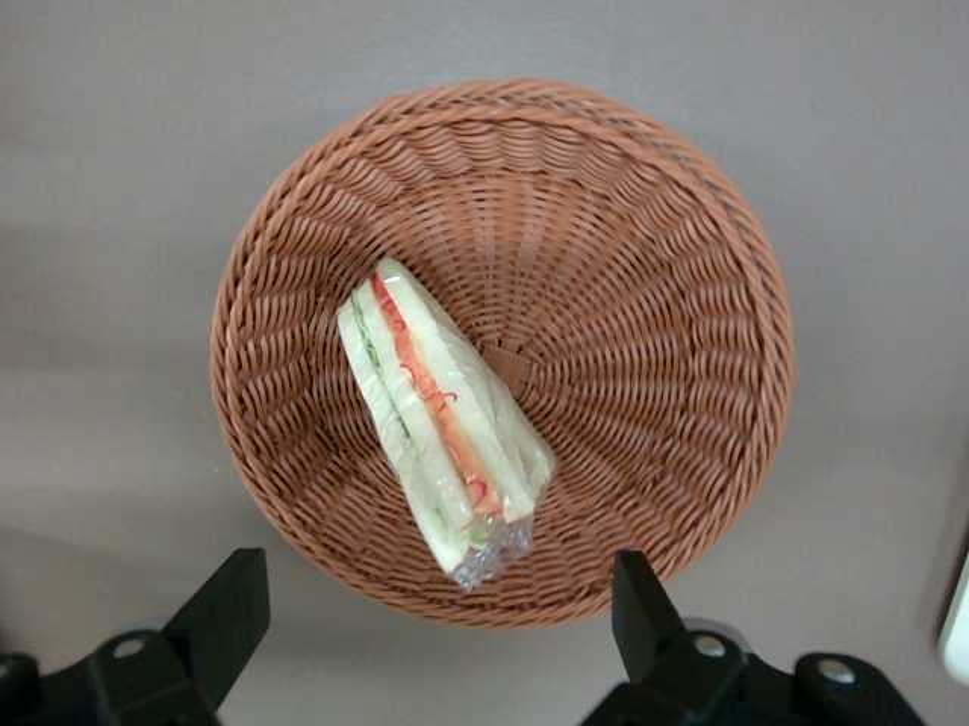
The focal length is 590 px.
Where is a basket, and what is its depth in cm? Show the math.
Location: (600, 260)
Edge pixels: (245, 482), (756, 221)
Size in pixels = √((756 − 245)² + (482 − 221)²) = 574 px
Actual size ≈ 28.9 cm
Distance = focal length × actual size / size in pixels = 590 × 28.9 / 574 = 29.7 cm
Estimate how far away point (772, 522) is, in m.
0.382
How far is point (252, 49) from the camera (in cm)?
29.6
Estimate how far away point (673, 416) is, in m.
0.342
